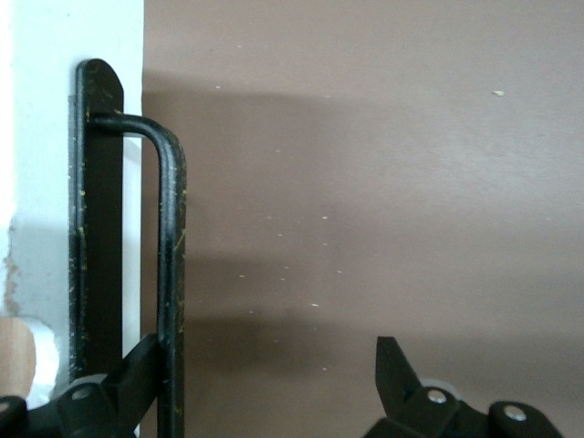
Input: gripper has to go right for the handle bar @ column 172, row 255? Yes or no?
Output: no
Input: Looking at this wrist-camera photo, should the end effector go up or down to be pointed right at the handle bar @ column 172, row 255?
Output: up
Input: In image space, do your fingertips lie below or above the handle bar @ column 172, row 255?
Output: below
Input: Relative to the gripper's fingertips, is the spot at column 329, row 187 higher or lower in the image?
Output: higher
